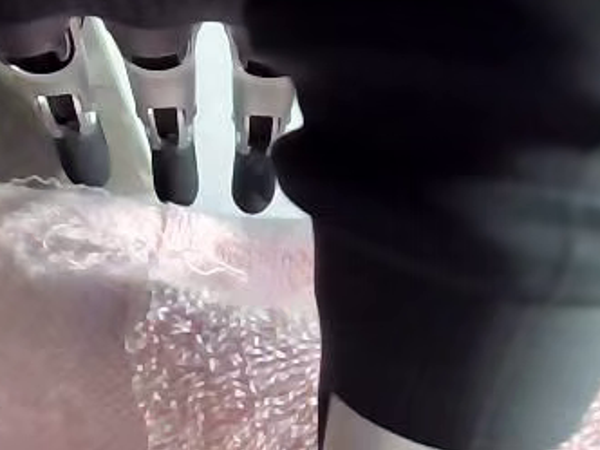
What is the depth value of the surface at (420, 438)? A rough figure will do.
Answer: 62 millimeters
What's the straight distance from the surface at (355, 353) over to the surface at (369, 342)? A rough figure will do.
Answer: 3 millimeters
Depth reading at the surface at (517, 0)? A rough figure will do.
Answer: 48 millimeters
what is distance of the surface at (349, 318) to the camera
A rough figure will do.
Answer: 63 millimeters
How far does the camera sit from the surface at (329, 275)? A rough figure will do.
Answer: 65 millimeters
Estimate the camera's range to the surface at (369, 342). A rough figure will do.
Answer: 62 millimeters
